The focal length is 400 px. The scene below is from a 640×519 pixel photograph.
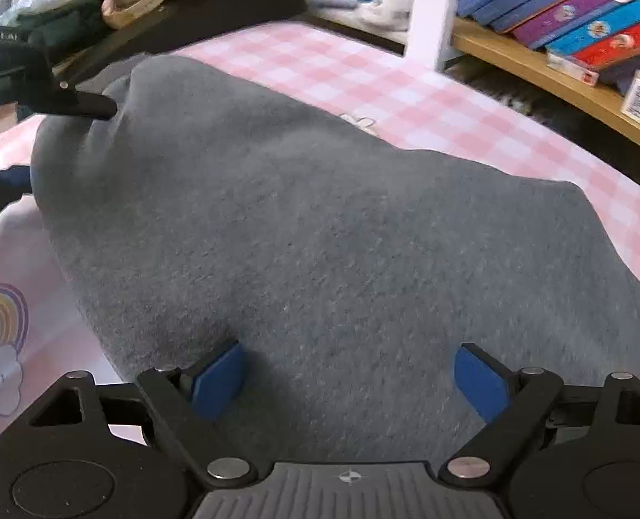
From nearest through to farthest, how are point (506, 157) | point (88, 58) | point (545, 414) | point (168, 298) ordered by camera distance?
1. point (545, 414)
2. point (168, 298)
3. point (506, 157)
4. point (88, 58)

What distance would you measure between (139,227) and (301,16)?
49.7 centimetres

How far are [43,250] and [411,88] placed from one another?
320mm

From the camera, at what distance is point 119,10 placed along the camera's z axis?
397mm

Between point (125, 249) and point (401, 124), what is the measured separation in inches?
8.90

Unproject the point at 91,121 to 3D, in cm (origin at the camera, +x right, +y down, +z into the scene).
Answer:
(-12.9, -7.6, 19.4)

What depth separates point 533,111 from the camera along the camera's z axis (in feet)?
1.26

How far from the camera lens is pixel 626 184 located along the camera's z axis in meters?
0.27

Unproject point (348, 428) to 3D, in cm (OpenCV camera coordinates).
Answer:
(0.9, 5.5, 12.4)

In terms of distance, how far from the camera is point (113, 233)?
15.5cm

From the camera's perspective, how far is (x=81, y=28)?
13.91 inches

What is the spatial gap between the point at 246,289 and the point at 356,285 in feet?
0.13

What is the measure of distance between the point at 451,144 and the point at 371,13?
0.27 metres

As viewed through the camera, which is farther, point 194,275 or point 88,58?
point 88,58

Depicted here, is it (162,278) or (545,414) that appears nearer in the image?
(545,414)

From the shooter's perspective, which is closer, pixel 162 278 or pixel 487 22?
pixel 162 278

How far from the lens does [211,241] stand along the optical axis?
0.15 metres

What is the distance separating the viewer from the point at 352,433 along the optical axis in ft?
0.41

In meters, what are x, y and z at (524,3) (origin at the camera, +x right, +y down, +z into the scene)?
(0.215, -0.275, 0.333)

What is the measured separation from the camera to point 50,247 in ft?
0.67

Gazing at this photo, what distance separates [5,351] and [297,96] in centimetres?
28.0

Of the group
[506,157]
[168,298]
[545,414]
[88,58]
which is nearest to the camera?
[545,414]

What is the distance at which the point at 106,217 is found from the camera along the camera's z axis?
0.16 metres
